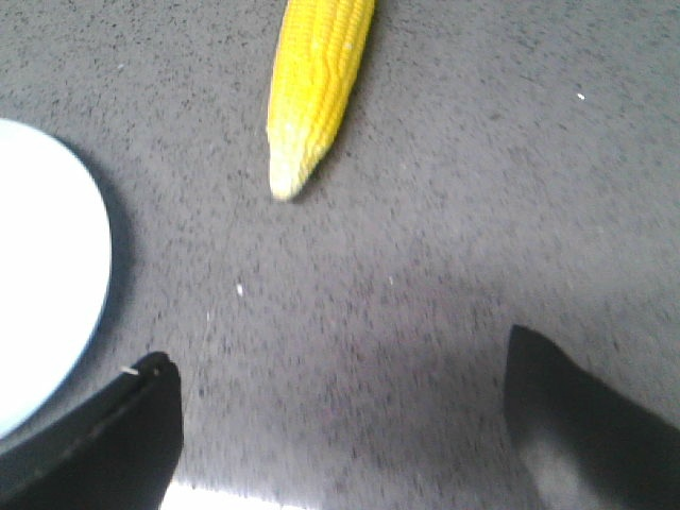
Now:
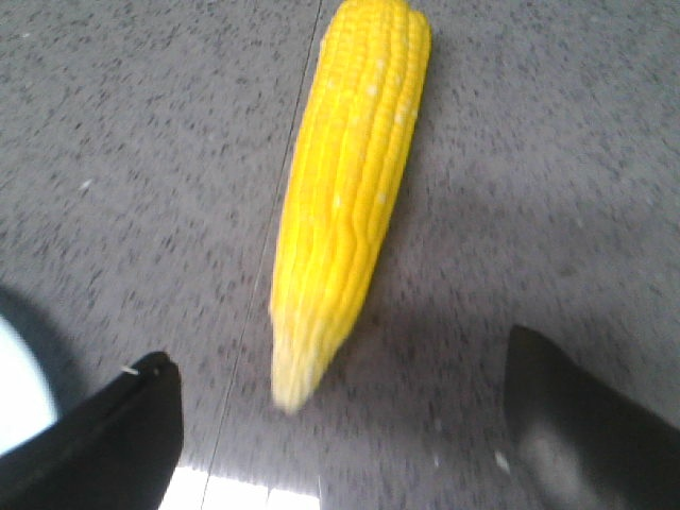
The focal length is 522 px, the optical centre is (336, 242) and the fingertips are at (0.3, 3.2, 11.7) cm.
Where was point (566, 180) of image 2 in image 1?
[494, 54]
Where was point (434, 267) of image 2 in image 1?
[393, 117]
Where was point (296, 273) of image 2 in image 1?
[286, 94]
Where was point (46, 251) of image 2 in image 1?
[91, 112]
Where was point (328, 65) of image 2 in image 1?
out of view
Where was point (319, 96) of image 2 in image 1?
out of view
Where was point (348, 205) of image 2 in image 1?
[323, 45]
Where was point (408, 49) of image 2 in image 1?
out of view
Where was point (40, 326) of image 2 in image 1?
[89, 162]
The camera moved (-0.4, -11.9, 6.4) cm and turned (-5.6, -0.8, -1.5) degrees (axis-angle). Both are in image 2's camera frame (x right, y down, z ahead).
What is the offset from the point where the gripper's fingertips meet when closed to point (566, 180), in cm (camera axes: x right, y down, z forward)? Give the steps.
In image 1: (494, 54)
Lens distortion: small
With the camera's turn undone = (494, 54) rotated by (5.6, 0.8, 1.5) degrees = (514, -2)
Shift in y = -2 - 180 = -182 px
Pixels from centre = -2 - 242 = -244 px
Depth = (focal length * move down - pixels from centre * move ahead) / shift = (522 * (-11.9) - (-244) * 6.4) / (-182) = (-6211.8 - (-1561.6)) / (-182) = -4650.2 / (-182) = 25.6 cm
Right of the camera = (x - centre x) * depth / focal length = (566 - 336) * 25.6 / 522 = 11.3 cm
Down from the camera = (y - centre y) * depth / focal length = (180 - 242) * 25.6 / 522 = -3.0 cm
Offset = (right, down, depth) - fingertips = (11.3, -3.0, 25.6) - (0.3, 3.2, 11.7) = (11.0, -6.2, 13.9) cm
If I closed now, would that point be between the fingertips? no
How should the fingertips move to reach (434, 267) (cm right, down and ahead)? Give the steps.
In image 1: (393, 117)
Lens distortion: small
With the camera's turn undone = (393, 117) rotated by (5.6, 0.8, 1.5) degrees = (406, 63)
Shift in y = 63 - 267 = -204 px
Pixels from centre = 63 - 242 = -179 px
Depth = (focal length * move down - pixels from centre * move ahead) / shift = (522 * (-11.9) - (-179) * 6.4) / (-204) = (-6211.8 - (-1145.6)) / (-204) = -5066.2 / (-204) = 24.8 cm
Right of the camera = (x - centre x) * depth / focal length = (434 - 336) * 24.8 / 522 = 4.7 cm
Down from the camera = (y - centre y) * depth / focal length = (267 - 242) * 24.8 / 522 = 1.2 cm
Offset = (right, down, depth) - fingertips = (4.7, 1.2, 24.8) - (0.3, 3.2, 11.7) = (4.4, -2.0, 13.1) cm
If I closed now, would that point be between the fingertips? no
